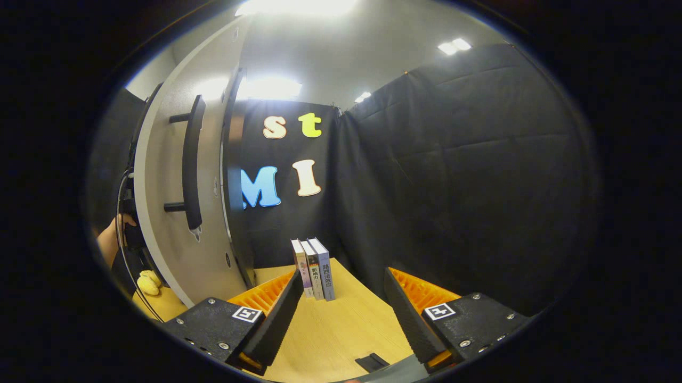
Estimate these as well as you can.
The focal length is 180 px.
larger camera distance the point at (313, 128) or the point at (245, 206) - the point at (313, 128)
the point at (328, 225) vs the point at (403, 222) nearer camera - the point at (403, 222)
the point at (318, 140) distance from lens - 119.8 cm
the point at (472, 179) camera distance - 52.0 cm
